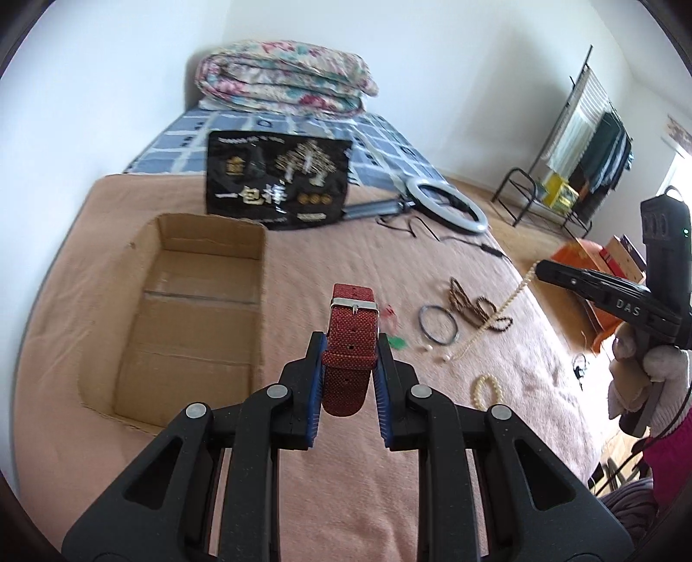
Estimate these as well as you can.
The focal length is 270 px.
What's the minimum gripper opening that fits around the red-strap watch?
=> 1.9 centimetres
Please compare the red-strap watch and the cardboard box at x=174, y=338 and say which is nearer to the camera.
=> The red-strap watch
